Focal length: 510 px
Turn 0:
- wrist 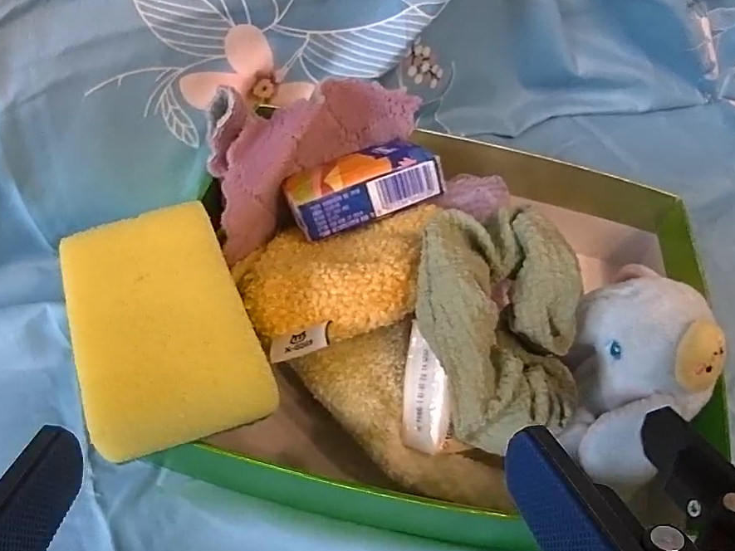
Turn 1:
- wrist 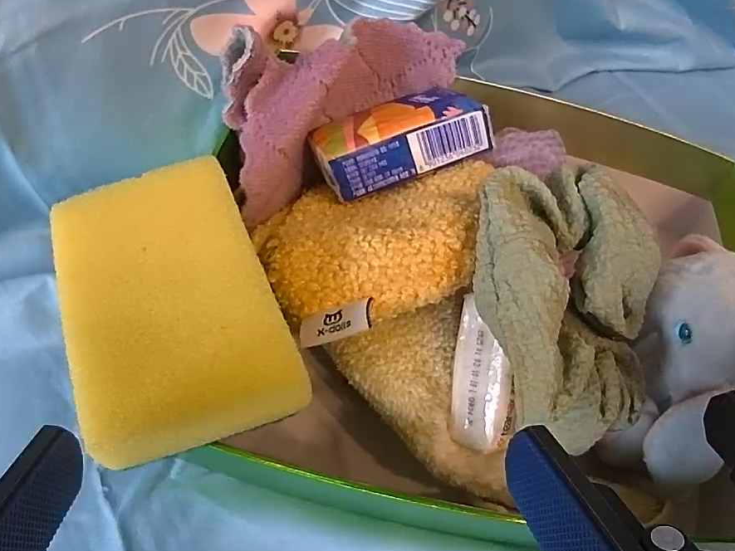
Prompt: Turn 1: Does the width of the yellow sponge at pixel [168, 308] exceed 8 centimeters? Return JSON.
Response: {"estimate": false}

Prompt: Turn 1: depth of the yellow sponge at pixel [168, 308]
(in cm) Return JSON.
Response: {"estimate_cm": 13.9}

